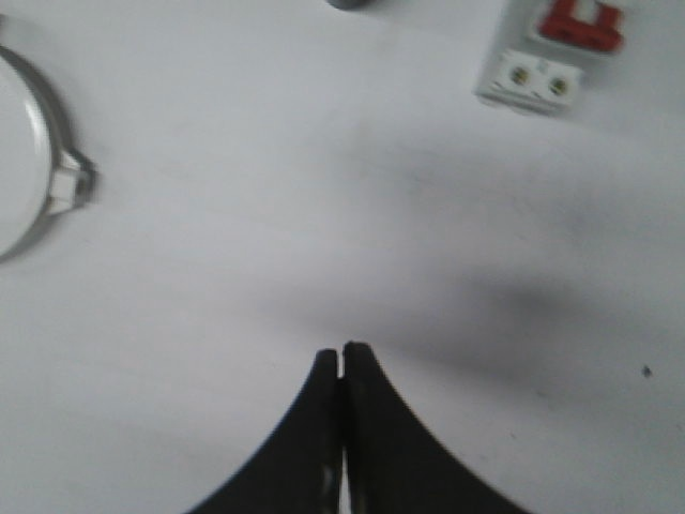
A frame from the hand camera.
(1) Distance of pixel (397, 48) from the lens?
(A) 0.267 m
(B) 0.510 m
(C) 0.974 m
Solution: (A)
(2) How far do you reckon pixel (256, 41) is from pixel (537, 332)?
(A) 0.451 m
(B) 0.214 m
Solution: (B)
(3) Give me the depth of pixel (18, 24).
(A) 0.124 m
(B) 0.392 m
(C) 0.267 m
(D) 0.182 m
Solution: (C)
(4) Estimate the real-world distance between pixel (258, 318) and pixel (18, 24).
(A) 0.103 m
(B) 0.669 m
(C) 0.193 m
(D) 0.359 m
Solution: (C)
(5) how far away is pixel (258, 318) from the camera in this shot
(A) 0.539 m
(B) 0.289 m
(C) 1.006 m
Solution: (B)
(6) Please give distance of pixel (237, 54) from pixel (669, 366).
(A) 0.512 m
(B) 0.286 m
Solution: (B)
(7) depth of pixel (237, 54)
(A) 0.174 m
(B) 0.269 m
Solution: (B)
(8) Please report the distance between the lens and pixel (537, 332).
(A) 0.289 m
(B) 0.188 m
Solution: (A)
